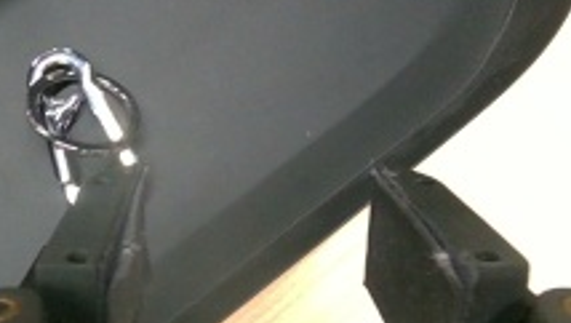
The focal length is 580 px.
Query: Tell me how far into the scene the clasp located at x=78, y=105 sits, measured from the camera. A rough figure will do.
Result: 0.16 m
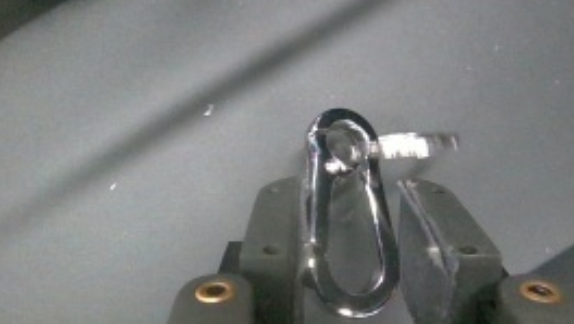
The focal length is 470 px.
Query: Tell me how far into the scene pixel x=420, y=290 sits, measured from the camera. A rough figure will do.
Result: 0.09 m
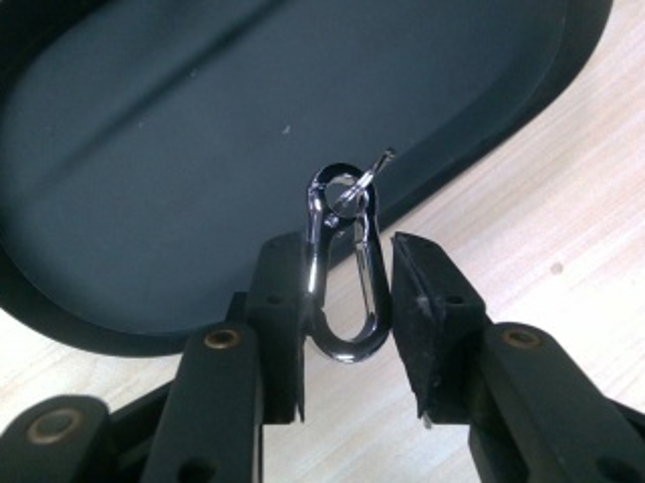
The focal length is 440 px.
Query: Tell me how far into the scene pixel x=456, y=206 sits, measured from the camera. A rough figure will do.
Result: 0.21 m
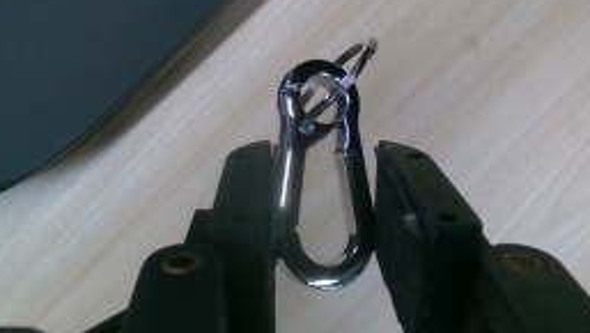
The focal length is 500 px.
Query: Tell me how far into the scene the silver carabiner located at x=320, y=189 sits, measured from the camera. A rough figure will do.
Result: 0.19 m
